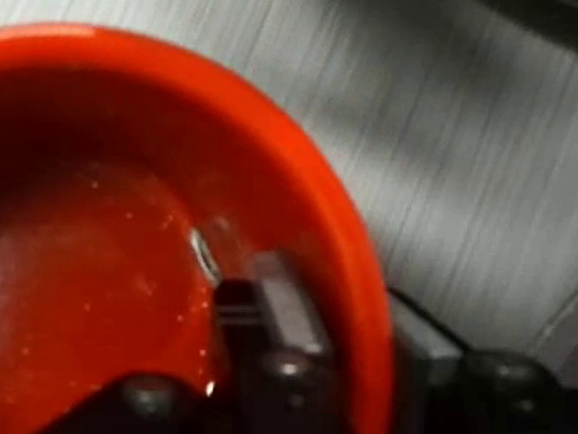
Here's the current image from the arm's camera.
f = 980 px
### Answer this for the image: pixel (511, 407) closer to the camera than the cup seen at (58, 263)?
yes

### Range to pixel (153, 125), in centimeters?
Roughly 16.7 centimeters from the viewpoint.

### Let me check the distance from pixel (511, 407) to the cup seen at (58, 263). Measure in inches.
Straight line: 4.2 inches.

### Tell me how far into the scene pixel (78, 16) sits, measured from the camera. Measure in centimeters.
That's 22.1 centimeters.

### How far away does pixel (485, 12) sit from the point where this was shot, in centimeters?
It's 24.2 centimeters away.

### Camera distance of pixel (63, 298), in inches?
Maybe 8.0 inches.

